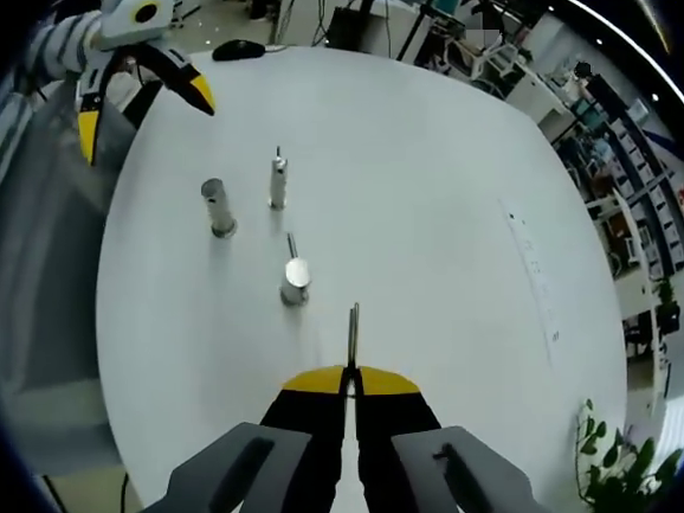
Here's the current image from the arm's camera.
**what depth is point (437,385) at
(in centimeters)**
21.6 cm from the camera.

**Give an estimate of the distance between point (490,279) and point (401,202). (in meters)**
0.154 m or so.

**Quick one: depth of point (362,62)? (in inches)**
Its depth is about 17.3 in.

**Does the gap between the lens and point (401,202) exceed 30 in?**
no

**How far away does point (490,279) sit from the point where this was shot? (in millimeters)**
Roughly 285 mm.

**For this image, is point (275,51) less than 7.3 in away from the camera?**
no

